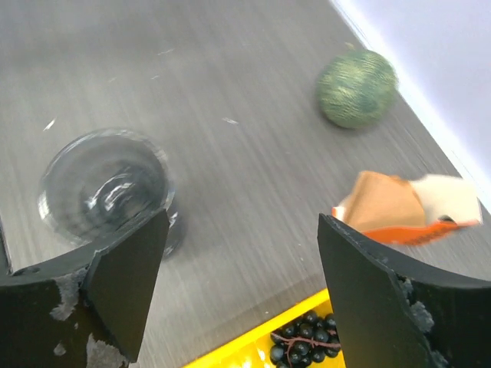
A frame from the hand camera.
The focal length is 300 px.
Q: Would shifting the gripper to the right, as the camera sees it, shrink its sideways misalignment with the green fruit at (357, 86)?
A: yes
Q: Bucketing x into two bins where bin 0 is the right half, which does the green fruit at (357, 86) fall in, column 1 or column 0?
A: column 0
